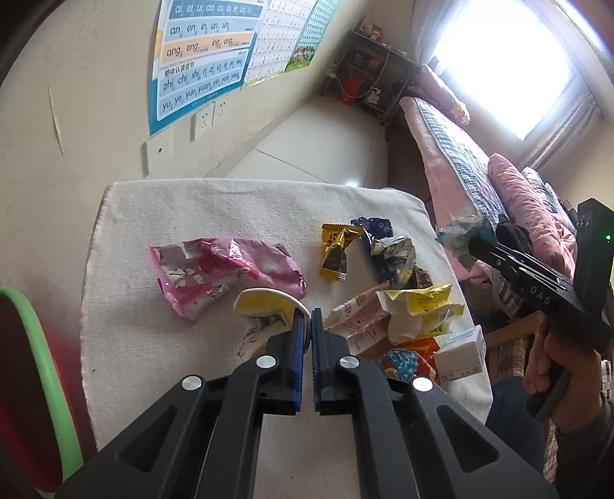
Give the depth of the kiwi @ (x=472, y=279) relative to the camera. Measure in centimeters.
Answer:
This image doesn't seem to have a kiwi in it.
How far from the camera would you say the surface at (x=143, y=344) is? Measure in centimeters.
Answer:
The range from the camera to the surface at (x=143, y=344) is 16.3cm.
Locate a pink bag and estimate the distance from the camera (centimeters).
Answer:
(x=226, y=276), 20.9cm
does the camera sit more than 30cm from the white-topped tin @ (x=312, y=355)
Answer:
I can't answer that: there isn't a white-topped tin in the photo.
Distance from camera: which is greater, the surface at (x=429, y=243) or the towel-covered desk @ (x=161, y=345)?
Answer:
Of the two, the surface at (x=429, y=243) and the towel-covered desk @ (x=161, y=345), the farther is the surface at (x=429, y=243).
